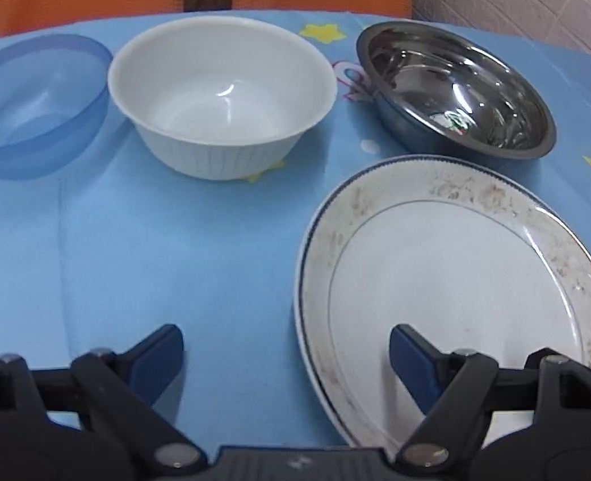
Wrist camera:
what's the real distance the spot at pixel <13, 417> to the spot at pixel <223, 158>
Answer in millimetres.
142

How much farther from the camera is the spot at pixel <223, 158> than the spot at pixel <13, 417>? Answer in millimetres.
122

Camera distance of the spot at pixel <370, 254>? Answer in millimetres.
196

